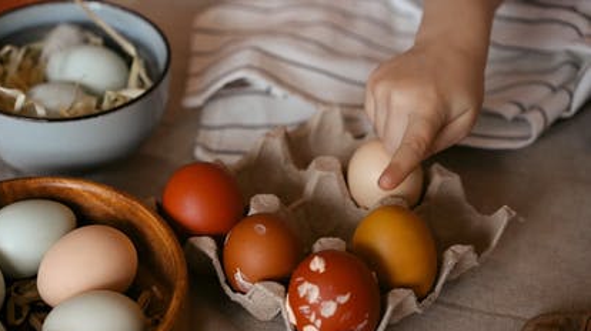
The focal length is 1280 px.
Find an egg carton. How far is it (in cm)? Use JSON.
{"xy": [336, 217], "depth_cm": 76.8}
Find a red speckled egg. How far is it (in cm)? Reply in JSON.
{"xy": [333, 297], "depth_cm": 66.0}
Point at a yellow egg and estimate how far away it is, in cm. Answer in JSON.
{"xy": [397, 248], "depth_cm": 69.3}
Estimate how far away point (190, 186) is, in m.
0.73
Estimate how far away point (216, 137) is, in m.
0.86
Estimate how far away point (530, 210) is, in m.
0.81
